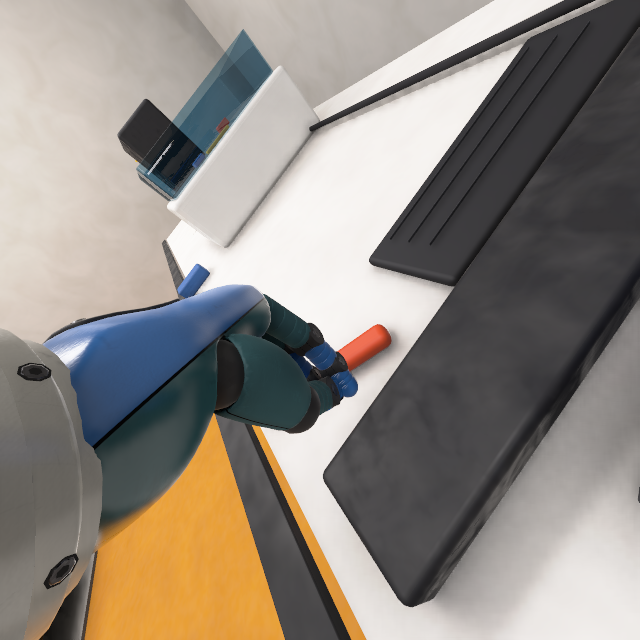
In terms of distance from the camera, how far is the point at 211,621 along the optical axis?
116.9cm

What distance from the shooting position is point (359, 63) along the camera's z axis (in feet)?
7.273

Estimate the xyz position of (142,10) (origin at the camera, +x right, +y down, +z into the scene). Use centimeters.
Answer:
(-188.2, -328.1, 285.0)

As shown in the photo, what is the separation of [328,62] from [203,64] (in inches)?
73.91

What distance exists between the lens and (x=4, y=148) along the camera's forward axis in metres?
2.698

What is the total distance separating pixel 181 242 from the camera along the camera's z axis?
1918 millimetres

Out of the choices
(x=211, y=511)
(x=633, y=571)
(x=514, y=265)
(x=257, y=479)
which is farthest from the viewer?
(x=211, y=511)

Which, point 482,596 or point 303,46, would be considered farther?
point 303,46

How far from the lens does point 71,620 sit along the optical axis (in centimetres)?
188.0

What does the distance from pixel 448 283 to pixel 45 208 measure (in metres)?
4.331

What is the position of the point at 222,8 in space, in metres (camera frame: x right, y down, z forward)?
(-0.946, -3.024, 2.610)

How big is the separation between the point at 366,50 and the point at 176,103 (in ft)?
7.989

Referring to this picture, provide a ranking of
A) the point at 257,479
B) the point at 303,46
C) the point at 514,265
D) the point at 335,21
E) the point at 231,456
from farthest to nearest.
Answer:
the point at 303,46
the point at 335,21
the point at 231,456
the point at 257,479
the point at 514,265

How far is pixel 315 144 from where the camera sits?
3.130ft

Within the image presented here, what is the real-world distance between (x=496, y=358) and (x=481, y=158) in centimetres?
29.9

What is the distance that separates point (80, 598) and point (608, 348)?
3285 mm

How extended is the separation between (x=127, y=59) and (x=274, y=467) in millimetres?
4313

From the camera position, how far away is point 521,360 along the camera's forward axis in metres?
0.192

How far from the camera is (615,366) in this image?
0.632ft

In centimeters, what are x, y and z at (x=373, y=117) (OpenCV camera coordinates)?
(14.4, -54.6, 72.5)

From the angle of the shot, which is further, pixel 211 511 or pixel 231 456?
pixel 211 511

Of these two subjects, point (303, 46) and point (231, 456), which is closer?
point (231, 456)

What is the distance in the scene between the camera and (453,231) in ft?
1.072
